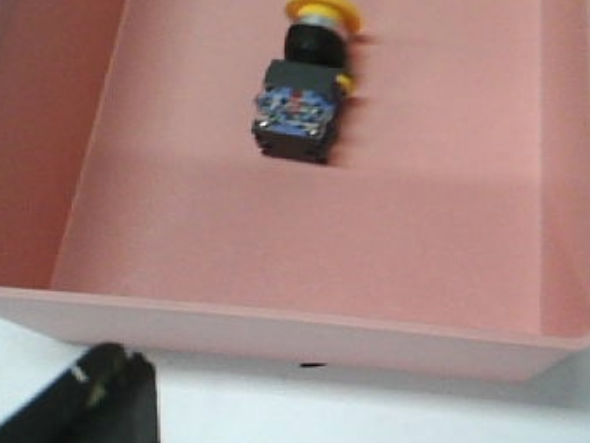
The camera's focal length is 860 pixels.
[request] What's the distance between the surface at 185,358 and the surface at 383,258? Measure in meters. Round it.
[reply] 0.10 m
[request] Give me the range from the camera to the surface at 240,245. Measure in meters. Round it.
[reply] 0.40 m
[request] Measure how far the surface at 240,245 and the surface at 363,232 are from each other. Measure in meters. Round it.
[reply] 0.06 m
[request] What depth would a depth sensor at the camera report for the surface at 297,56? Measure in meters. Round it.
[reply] 0.40 m
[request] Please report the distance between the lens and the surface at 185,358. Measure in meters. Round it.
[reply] 0.38 m
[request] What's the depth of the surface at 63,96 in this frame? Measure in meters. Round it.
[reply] 0.40 m
